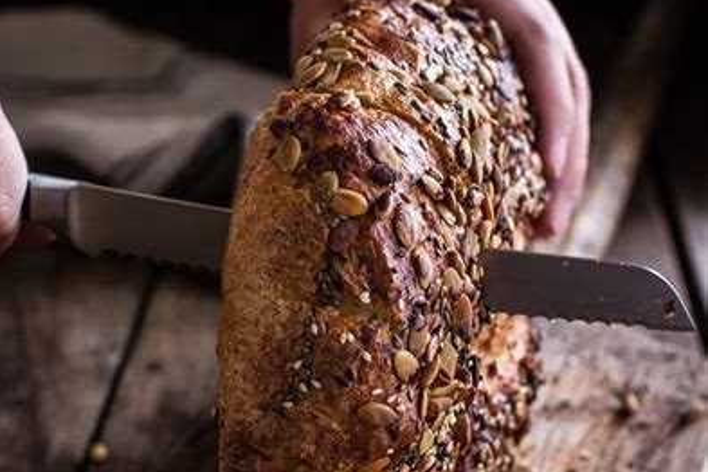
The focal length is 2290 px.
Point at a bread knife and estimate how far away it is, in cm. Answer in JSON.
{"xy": [208, 251], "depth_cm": 77.9}
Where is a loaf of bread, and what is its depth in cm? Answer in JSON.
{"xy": [377, 298], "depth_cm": 70.8}
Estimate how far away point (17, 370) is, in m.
0.938
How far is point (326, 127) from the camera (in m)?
0.709
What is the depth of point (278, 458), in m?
0.716
